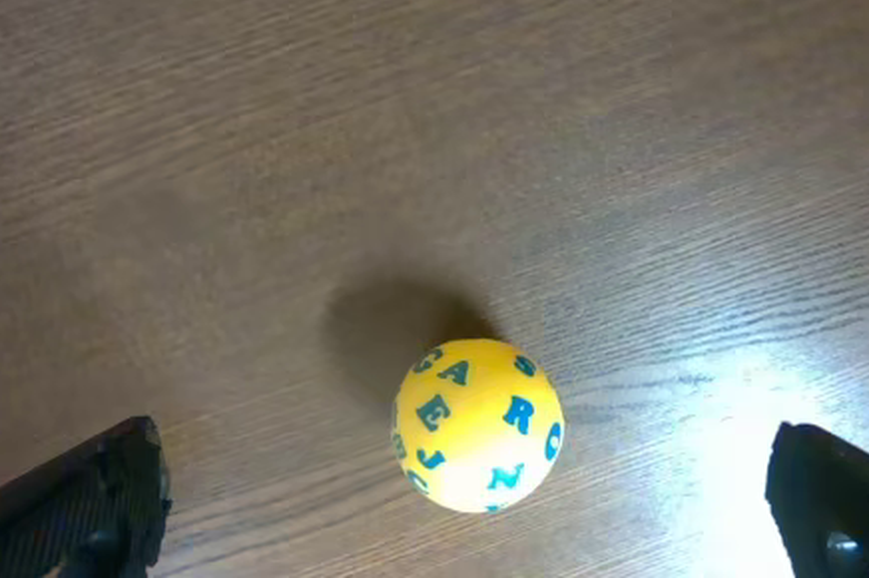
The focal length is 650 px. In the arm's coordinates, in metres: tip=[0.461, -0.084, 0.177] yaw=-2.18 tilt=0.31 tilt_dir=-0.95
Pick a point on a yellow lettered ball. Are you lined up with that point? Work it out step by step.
Yellow lettered ball: pixel (477, 419)
Where the gripper would land: (429, 241)
Error right in the image ≈ 0.014 m
Error up in the image ≈ -0.054 m
Image right, in the arm's axes = (cos(yaw), sin(yaw)) = (cos(-2.18), sin(-2.18)) = (-0.572, -0.820)
Image up, in the arm's axes = (-sin(yaw), cos(yaw)) = (0.820, -0.572)
Move = error right × image right + error up × image up = 0.014 × (-0.572, -0.820) + (-0.054) × (0.820, -0.572) = (-0.052, 0.019) m
New position = tip + move = (0.461, -0.084) + (-0.052, 0.019) = (0.409, -0.065) m
Distance to move = √((-0.052)² + 0.019²) = 0.055 m
Lined up (within 0.02 m)? 0.055 ≥ 0.02, so no
